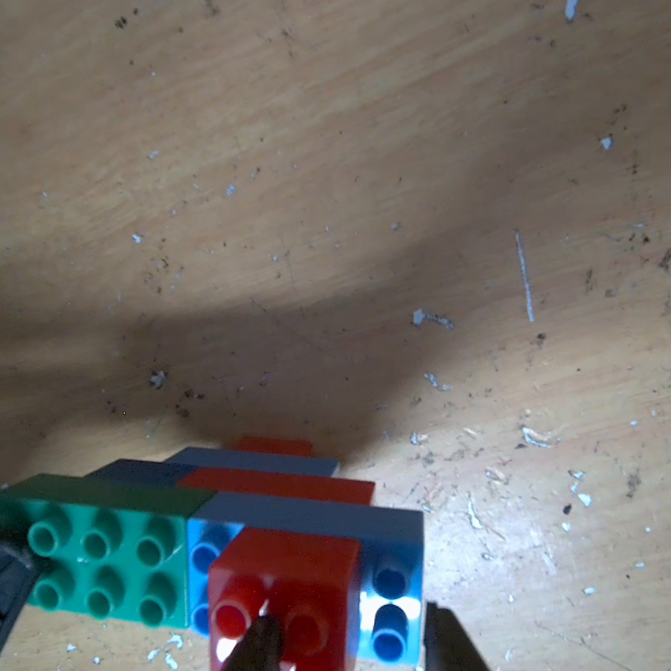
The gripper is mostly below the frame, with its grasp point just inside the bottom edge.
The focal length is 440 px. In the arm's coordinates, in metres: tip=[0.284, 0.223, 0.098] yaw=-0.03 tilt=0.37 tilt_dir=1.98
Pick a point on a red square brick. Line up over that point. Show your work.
Red square brick: pixel (291, 573)
Where the gripper would land: (344, 636)
Error right in the picture ≈ -0.010 m
Error up in the picture ≈ 0.014 m
Picture right, in the arm's axes = (cos(yaw), sin(yaw)) = (cos(-0.03), sin(-0.03)) = (1.000, -0.030)
Picture up, in the arm's axes = (-sin(yaw), cos(yaw)) = (0.030, 1.000)
Move = error right × picture right + error up × picture up = -0.010 × (1.000, -0.030) + 0.014 × (0.030, 1.000) = (-0.010, 0.014) m
New position = tip + move = (0.284, 0.223) + (-0.010, 0.014) = (0.274, 0.237) m
Distance to move = √((-0.010)² + 0.014²) = 0.017 m
Lined up already (within 0.02 m)? 0.017 < 0.02, so yes
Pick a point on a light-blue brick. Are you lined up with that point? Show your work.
Light-blue brick: pixel (392, 586)
Where the gripper would land: (344, 636)
Error right in the picture ≈ 0.010 m
Error up in the picture ≈ 0.003 m
Picture right, in the arm's axes = (cos(yaw), sin(yaw)) = (cos(-0.03), sin(-0.03)) = (1.000, -0.030)
Picture up, in the arm's axes = (-sin(yaw), cos(yaw)) = (0.030, 1.000)
Move = error right × picture right + error up × picture up = 0.010 × (1.000, -0.030) + 0.003 × (0.030, 1.000) = (0.010, 0.003) m
New position = tip + move = (0.284, 0.223) + (0.010, 0.003) = (0.294, 0.226) m
Distance to move = √(0.010² + 0.003²) = 0.010 m
Lined up (within 0.02 m)? 0.010 < 0.02, so yes
